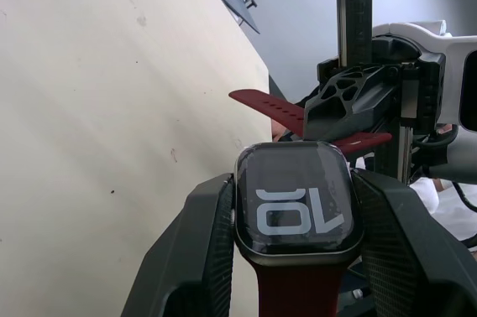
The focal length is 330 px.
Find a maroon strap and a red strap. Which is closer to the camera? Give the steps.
Maroon strap: pixel (297, 296), depth ≈ 8.5 cm
Red strap: pixel (277, 108), depth ≈ 15.5 cm
Depths: 8.5 < 15.5
Answer: maroon strap
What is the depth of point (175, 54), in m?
0.27
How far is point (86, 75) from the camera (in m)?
0.17
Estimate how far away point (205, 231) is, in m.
0.07
